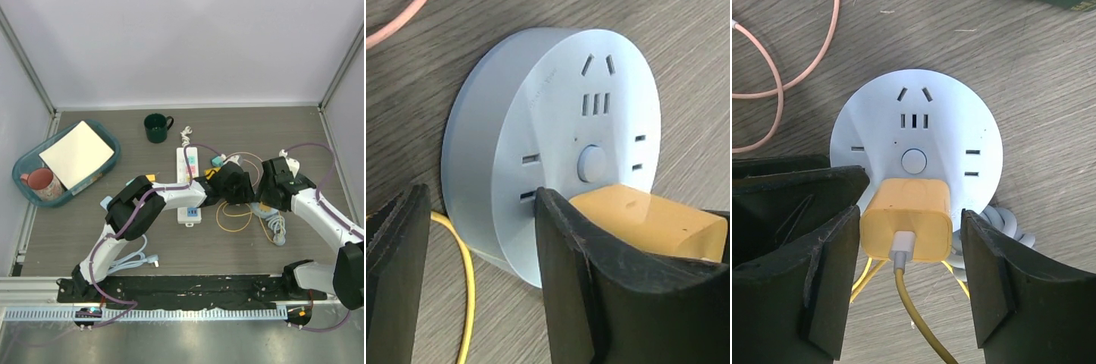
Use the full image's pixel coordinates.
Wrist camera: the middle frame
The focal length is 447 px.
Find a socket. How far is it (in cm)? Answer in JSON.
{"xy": [561, 140], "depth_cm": 15.4}
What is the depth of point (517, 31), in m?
0.17
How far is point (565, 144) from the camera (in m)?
0.16
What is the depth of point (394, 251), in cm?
9.5
